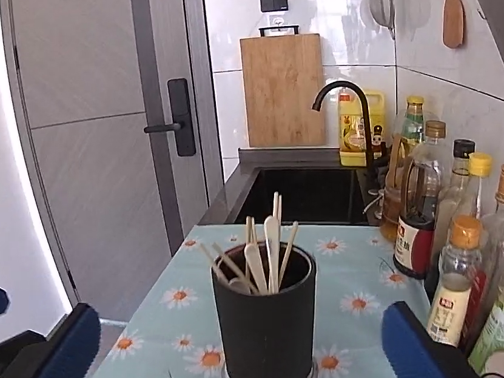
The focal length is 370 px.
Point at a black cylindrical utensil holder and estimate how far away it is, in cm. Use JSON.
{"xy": [267, 331], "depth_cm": 34.9}
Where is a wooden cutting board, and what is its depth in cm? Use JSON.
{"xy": [281, 68], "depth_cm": 110.6}
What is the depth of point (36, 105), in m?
1.378
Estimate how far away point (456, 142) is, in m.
0.438
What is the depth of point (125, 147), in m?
1.382
